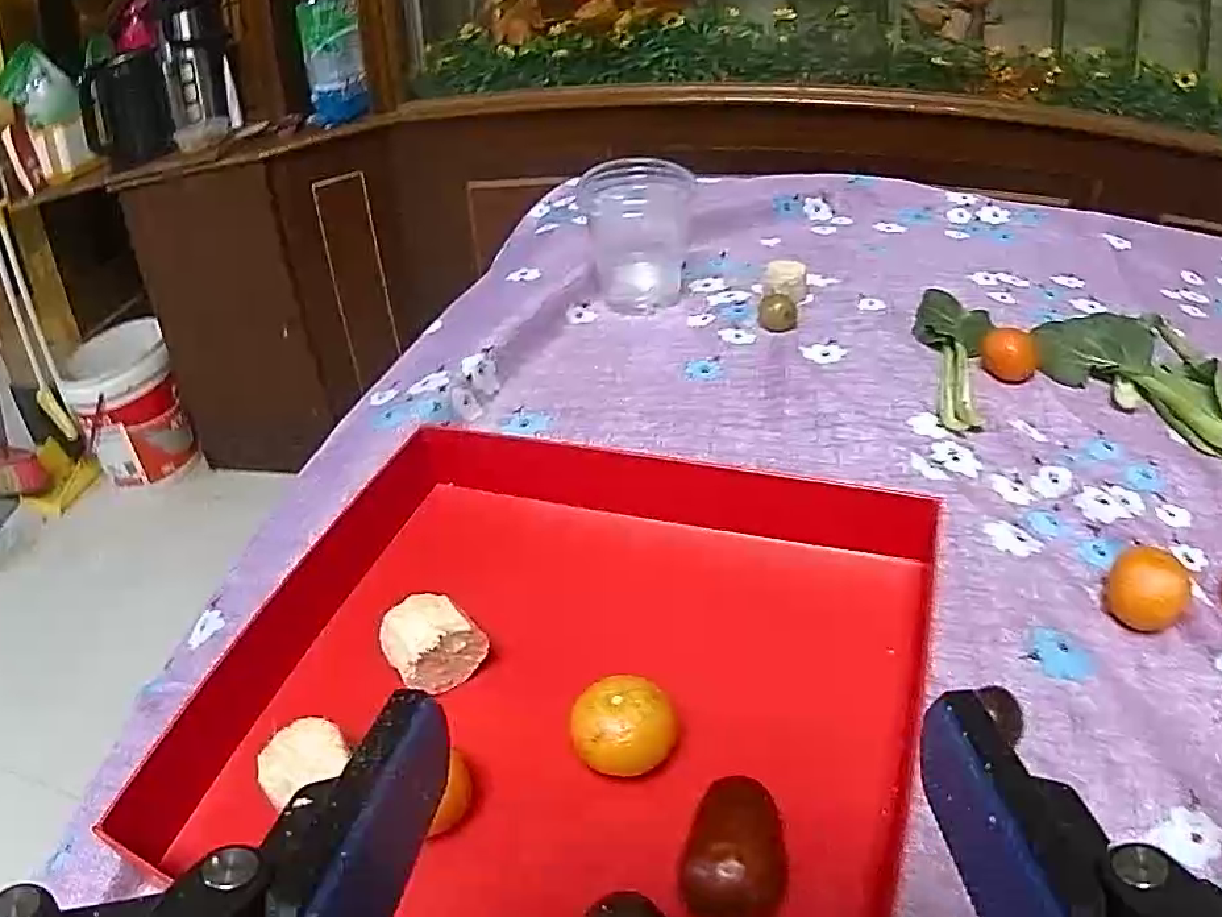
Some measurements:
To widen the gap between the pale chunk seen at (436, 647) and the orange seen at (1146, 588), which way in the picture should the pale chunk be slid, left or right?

Left.

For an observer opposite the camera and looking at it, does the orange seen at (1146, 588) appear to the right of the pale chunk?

No.

